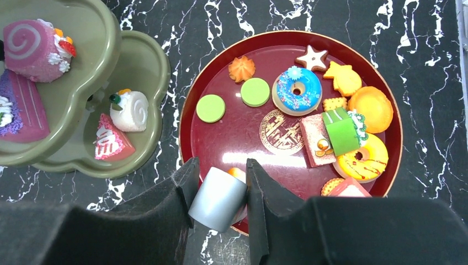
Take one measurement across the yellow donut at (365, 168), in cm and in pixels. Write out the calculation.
Actual size ≈ 6.5 cm
Opposite edges: (343, 177), (385, 146)
Apparent size = sqrt((385 - 343)^2 + (177 - 146)^2) = 52 px
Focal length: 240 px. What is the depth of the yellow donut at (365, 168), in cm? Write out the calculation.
Distance from the camera = focal length * actual size / apparent size = 240 * 6.5 / 52 = 30.0 cm
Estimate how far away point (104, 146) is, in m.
0.342
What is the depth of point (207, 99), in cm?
36.9
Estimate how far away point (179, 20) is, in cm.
41.8
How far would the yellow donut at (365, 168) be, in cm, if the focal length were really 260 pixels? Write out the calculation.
Distance from the camera = focal length * actual size / apparent size = 260 * 6.5 / 52 = 32.5 cm
